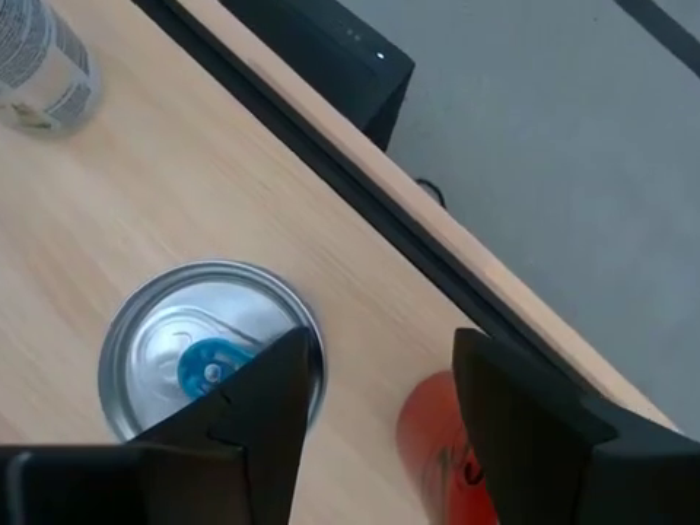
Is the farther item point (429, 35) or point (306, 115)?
point (429, 35)

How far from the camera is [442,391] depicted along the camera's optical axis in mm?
208

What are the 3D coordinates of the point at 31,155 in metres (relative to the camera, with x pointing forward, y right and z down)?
(0.241, -0.165, -0.056)

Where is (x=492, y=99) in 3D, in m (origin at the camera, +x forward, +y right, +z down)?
(1.153, 0.346, -0.395)

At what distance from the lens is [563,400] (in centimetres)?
7.0

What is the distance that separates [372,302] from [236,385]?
0.172 metres

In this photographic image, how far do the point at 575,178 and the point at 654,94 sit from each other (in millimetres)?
304

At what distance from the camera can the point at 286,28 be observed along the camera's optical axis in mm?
651

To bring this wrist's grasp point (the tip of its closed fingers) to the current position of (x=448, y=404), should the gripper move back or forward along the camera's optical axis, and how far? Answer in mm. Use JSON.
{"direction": "forward", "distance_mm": 82}

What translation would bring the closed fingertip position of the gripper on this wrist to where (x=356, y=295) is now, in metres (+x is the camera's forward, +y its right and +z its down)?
(0.134, -0.006, -0.002)

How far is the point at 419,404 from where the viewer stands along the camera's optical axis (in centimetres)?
21.6

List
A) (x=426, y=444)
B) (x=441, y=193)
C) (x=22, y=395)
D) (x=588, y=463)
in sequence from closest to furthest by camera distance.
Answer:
1. (x=588, y=463)
2. (x=426, y=444)
3. (x=22, y=395)
4. (x=441, y=193)

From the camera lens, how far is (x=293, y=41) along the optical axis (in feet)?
2.131

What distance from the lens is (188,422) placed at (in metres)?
0.062

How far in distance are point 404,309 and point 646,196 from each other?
1.161 meters

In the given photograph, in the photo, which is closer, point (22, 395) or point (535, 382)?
point (535, 382)

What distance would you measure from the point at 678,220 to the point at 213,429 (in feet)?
4.502

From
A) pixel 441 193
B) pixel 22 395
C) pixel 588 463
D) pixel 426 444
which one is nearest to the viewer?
pixel 588 463

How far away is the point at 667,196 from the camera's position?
1.158m

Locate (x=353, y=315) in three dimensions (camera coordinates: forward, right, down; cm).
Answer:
(24.2, 0.2, 2.7)

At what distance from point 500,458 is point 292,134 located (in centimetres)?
22.1

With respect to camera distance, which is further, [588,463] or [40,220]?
[40,220]

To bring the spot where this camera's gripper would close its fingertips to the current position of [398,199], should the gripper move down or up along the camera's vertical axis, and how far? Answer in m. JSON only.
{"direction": "up", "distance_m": 0.056}

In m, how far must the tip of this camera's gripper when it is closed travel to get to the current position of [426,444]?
0.096

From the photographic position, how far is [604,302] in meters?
1.126

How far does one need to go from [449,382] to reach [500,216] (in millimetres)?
982

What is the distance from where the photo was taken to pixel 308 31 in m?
0.652
